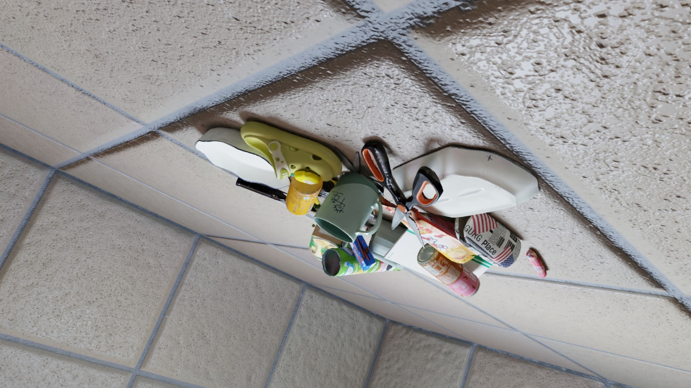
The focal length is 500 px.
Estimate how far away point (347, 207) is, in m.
0.835
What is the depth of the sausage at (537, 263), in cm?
101.3
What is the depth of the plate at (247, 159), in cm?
100.2
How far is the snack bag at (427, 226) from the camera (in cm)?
92.9
